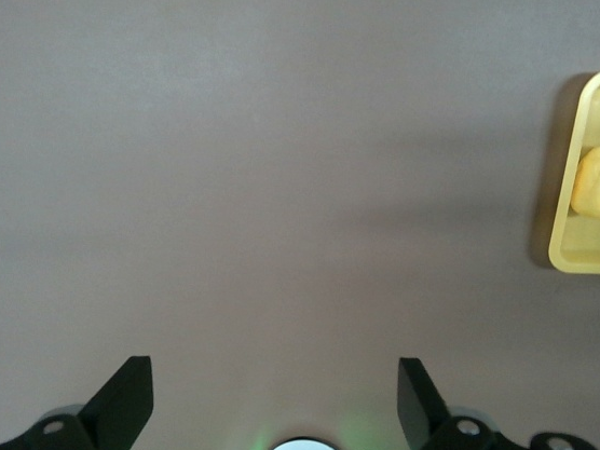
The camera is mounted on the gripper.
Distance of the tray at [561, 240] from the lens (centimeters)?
About 55.6 cm.
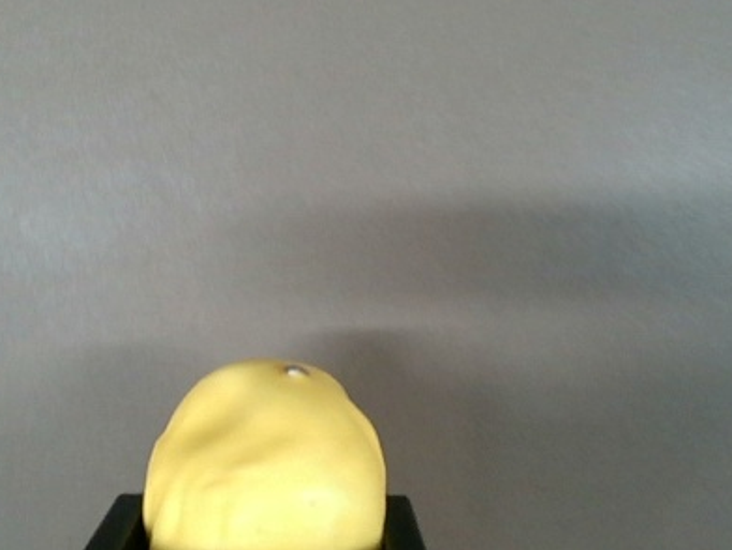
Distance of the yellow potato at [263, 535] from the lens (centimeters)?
About 13.4 cm.
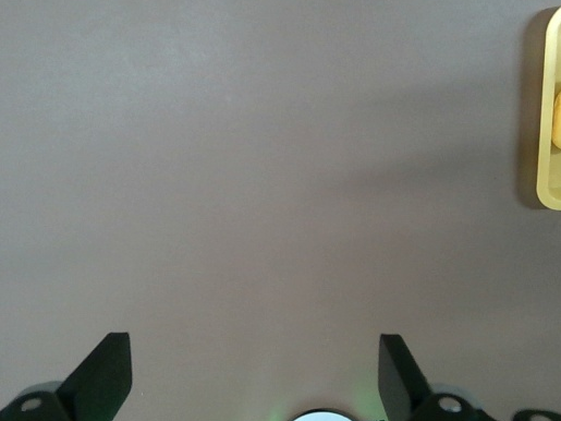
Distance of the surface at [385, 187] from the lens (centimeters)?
About 58.9 cm.
